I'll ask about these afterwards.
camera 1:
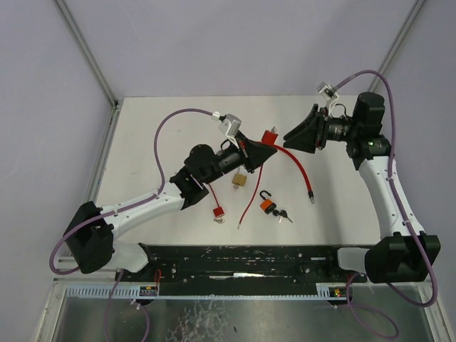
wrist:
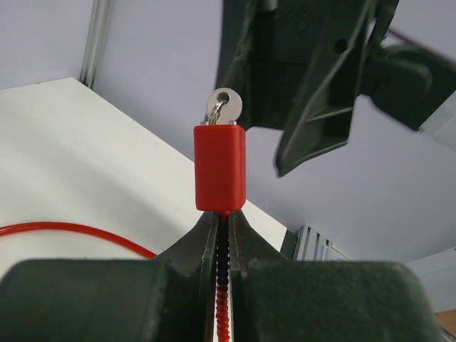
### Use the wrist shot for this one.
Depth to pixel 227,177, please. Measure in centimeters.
9.7

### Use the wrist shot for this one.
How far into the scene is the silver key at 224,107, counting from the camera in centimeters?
10.5

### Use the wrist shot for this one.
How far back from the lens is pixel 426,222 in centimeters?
64.0

